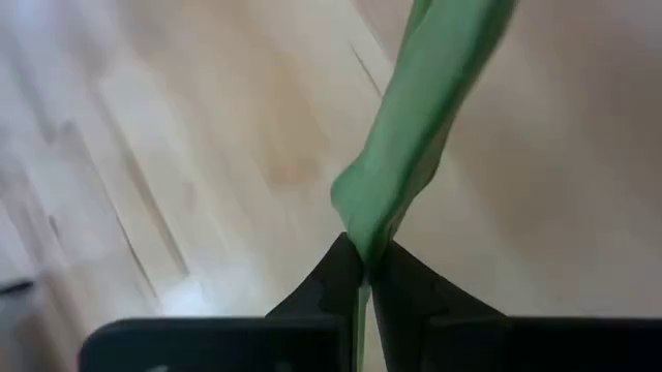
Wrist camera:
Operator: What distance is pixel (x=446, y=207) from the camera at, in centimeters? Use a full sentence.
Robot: Pixel (x=446, y=207) appears at a camera distance of 16.4 centimeters.
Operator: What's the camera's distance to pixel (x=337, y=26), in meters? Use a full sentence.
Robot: The estimated depth of pixel (x=337, y=26) from the camera is 0.175 meters.
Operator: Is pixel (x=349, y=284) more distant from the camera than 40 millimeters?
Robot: yes
